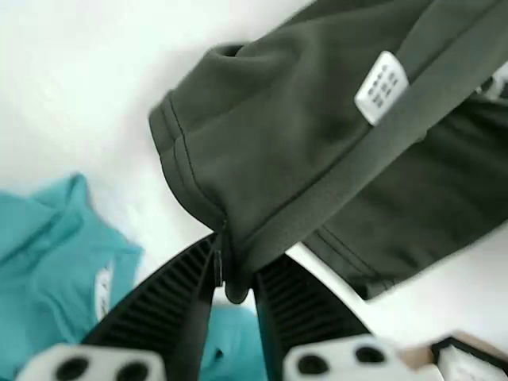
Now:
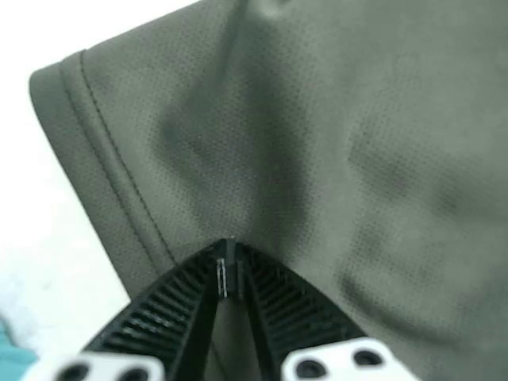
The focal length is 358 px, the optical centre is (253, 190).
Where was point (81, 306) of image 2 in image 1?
[164, 218]
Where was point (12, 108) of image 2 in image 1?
[101, 112]
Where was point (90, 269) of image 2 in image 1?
[166, 196]
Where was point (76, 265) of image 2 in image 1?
[157, 195]
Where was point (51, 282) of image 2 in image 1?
[144, 208]
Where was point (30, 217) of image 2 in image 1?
[124, 174]
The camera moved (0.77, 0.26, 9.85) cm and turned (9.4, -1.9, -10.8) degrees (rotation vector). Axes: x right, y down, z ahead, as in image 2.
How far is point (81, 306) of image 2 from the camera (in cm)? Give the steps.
Match in image 1: (164, 218)
Lens distortion: small
With the camera's turn undone = (164, 218) rotated by (-9.4, 1.9, 10.8) degrees = (165, 261)
Disparity in x = 165 - 81 = 84 px
Pixels from centre = 165 - 253 = -88 px
Depth = (focal length × move right - pixels from centre × move ahead) / disparity = (358 × 0.77 - (-88) × 9.85) / 84 = (275.66 - (-866.8)) / 84 = 1142.46 / 84 = 13.6 cm
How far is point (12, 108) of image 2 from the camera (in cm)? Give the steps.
Match in image 1: (101, 112)
Lens distortion: small
With the camera's turn undone = (101, 112) rotated by (-9.4, 1.9, 10.8) degrees = (130, 147)
Disparity in x = 130 - 12 = 118 px
Pixels from centre = 130 - 253 = -123 px
Depth = (focal length × move right - pixels from centre × move ahead) / disparity = (358 × 0.77 - (-123) × 9.85) / 118 = (275.66 - (-1211.55)) / 118 = 1487.21 / 118 = 12.6 cm
